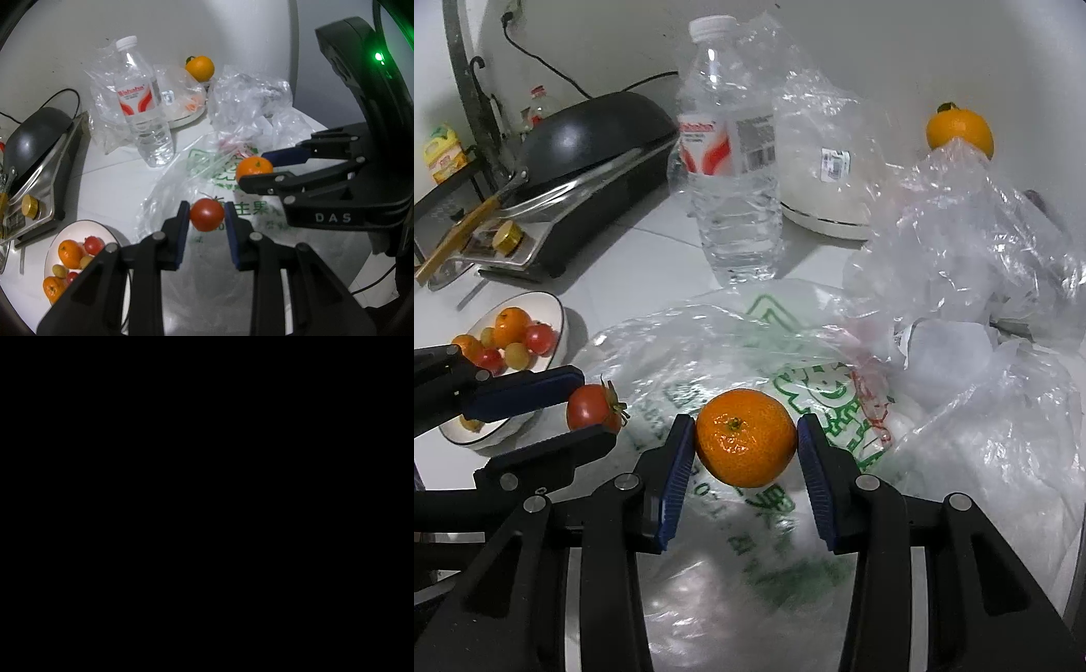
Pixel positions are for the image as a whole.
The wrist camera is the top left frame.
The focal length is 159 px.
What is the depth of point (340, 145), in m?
0.103
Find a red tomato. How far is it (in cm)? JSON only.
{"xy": [207, 214], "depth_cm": 11.6}
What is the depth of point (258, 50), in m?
0.546
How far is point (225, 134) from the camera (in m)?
0.234
